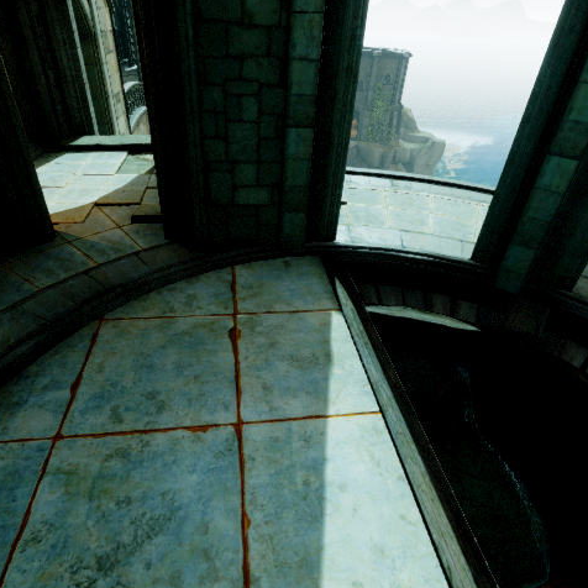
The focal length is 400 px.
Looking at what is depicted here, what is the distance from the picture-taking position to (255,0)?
4299 millimetres

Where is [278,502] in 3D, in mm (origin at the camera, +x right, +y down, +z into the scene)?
(-126, 1648, 3184)

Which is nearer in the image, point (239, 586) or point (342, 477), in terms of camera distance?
point (239, 586)

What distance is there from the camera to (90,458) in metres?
3.35

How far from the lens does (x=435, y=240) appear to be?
271 inches

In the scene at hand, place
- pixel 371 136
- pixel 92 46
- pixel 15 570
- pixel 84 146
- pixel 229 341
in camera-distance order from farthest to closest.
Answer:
1. pixel 371 136
2. pixel 92 46
3. pixel 84 146
4. pixel 229 341
5. pixel 15 570

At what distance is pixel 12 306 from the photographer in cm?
475

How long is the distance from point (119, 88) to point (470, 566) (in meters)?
17.2

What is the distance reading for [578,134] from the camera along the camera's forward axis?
14.9 feet

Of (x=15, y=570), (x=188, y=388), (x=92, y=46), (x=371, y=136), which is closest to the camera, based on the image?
(x=15, y=570)

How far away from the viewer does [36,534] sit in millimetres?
2868

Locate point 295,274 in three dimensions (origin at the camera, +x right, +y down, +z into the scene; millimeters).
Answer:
(23, -288, 5841)

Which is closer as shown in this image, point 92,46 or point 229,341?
point 229,341

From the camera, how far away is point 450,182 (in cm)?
905

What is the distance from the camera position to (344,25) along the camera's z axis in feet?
15.4

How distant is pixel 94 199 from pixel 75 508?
5.90 metres

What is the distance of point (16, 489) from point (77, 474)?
44 cm

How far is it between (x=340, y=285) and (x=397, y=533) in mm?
3501

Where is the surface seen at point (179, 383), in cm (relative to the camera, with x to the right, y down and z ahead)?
(-118, 92, 407)

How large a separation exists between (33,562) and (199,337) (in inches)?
95.3

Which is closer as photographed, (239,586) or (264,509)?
(239,586)

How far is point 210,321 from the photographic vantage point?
487 cm

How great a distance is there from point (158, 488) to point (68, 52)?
10.4 meters
